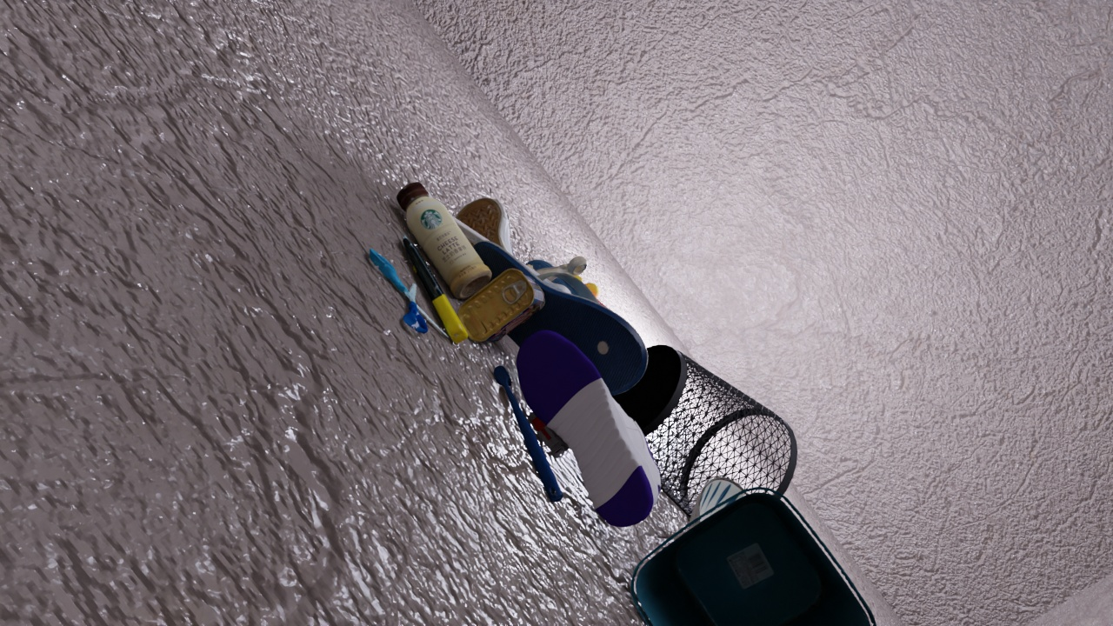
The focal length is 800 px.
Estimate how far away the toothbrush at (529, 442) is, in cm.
88.5
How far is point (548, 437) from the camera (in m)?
0.944
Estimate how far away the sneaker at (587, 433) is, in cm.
93.0
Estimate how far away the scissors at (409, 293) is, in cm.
85.3
